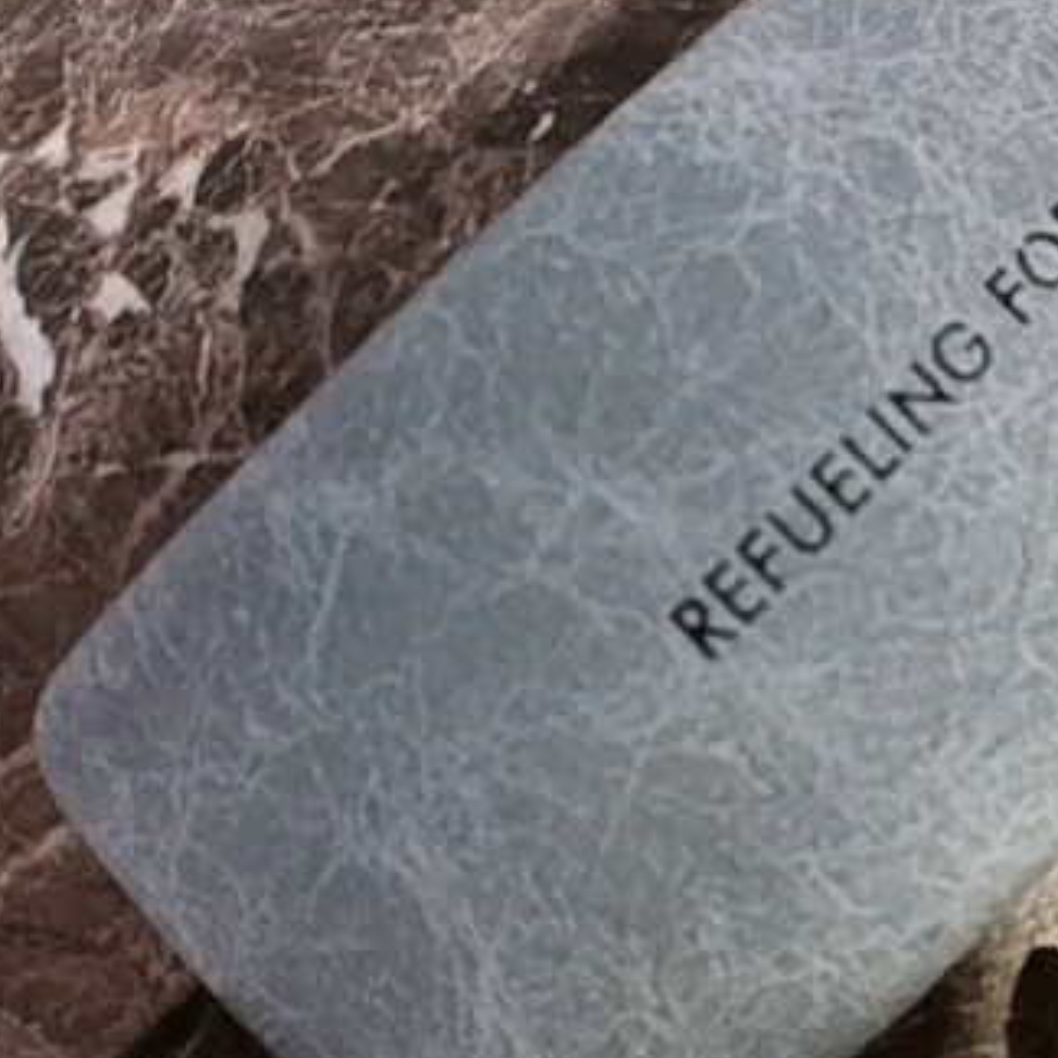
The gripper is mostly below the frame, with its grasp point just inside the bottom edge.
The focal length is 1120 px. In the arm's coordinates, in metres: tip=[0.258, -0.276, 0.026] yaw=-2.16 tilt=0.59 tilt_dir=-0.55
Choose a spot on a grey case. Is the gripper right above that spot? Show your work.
Grey case: pixel (769, 543)
Spot straight below the gripper: (655, 1026)
Gap right in the image: about 0.009 m
Gap up in the image: about 0.042 m
Image right, in the arm's axes = (cos(yaw), sin(yaw)) = (cos(-2.16), sin(-2.16)) = (-0.556, -0.831)
Image up, in the arm's axes = (-sin(yaw), cos(yaw)) = (0.831, -0.556)
Move = gap right * image right + gap up * image up = 0.009 * (-0.556, -0.831) + 0.042 * (0.831, -0.556) = (0.030, -0.031) m
Goal = tip + move = (0.258, -0.276) + (0.030, -0.031) = (0.288, -0.307) m
Distance to move = sqrt(0.030^2 + (-0.031)^2) = 0.043 m
Lined up (within 0.02 m)? 0.043 >= 0.02, so no
